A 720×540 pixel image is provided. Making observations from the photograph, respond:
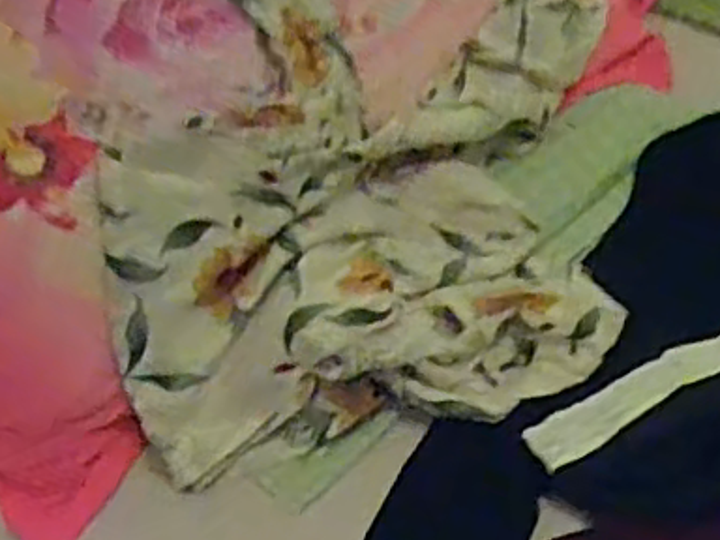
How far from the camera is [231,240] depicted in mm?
749

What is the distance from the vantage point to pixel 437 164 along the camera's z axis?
2.757 feet

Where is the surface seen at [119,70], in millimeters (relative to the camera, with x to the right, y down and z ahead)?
(-158, -131, 771)

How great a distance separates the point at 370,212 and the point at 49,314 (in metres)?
0.239

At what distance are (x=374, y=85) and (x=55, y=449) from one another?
0.359m

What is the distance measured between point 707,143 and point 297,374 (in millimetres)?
431

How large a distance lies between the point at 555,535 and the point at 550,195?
31.3 centimetres

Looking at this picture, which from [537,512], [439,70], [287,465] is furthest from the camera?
[439,70]

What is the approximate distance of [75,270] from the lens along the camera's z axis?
30.97 inches

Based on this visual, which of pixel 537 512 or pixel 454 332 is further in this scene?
pixel 454 332

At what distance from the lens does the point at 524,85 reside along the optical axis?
2.903ft

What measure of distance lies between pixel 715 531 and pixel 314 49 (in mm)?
448

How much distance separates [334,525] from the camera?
717 mm

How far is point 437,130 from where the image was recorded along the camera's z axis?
2.702 feet

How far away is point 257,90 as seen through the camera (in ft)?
2.580

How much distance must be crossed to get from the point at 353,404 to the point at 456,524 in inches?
4.79

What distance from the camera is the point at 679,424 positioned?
26.72 inches

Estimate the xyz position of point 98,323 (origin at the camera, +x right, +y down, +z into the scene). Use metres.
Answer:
(-0.184, 0.041, 0.793)

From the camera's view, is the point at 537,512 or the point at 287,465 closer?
the point at 537,512

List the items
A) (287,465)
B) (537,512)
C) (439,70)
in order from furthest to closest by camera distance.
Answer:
(439,70), (287,465), (537,512)

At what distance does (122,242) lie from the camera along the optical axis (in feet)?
2.442

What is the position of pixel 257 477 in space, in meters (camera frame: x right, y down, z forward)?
(-0.073, 0.149, 0.758)

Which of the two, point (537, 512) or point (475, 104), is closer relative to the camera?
point (537, 512)
